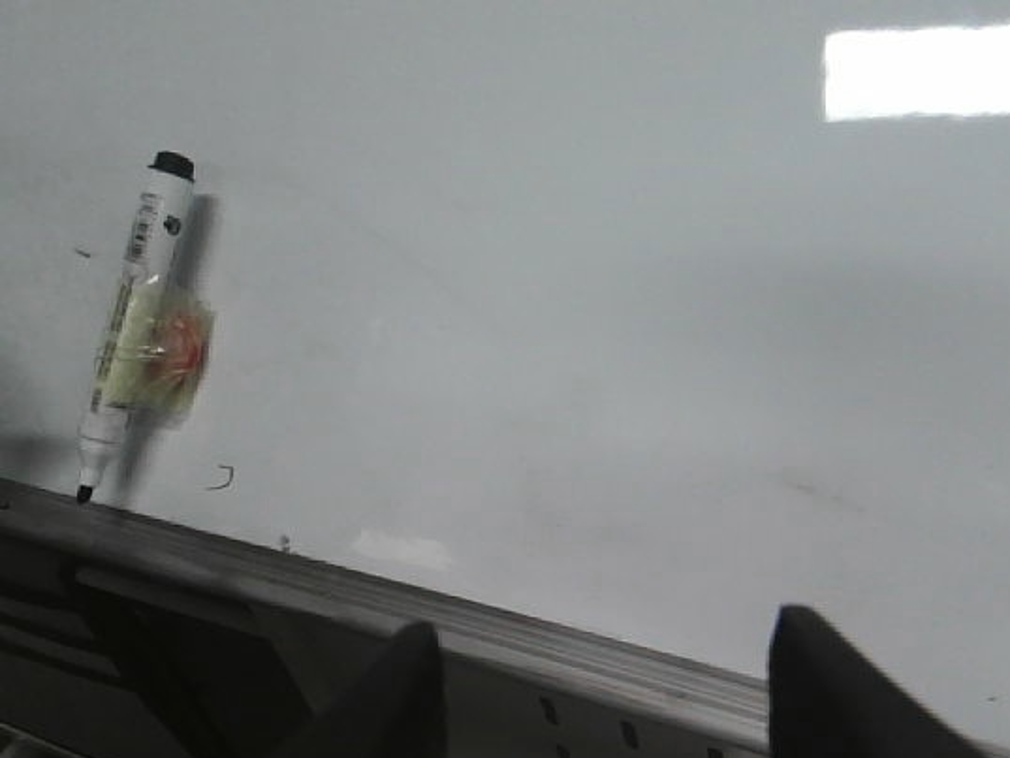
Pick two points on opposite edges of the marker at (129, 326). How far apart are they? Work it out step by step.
True size ≈ 13.9 cm
Edges: (80, 503), (178, 155)
Size in the image = √((178 - 80)² + (503 - 155)²) = 362 px
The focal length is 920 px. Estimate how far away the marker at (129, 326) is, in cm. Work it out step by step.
Distance = focal length · true size / size in the image = 920 · 13.9 / 362 = 35.3 cm
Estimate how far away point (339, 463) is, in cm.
32.7
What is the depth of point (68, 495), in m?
0.369
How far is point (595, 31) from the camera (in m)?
0.303
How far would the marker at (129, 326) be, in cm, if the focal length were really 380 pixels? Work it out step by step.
Distance = focal length · true size / size in the image = 380 · 13.9 / 362 = 14.6 cm
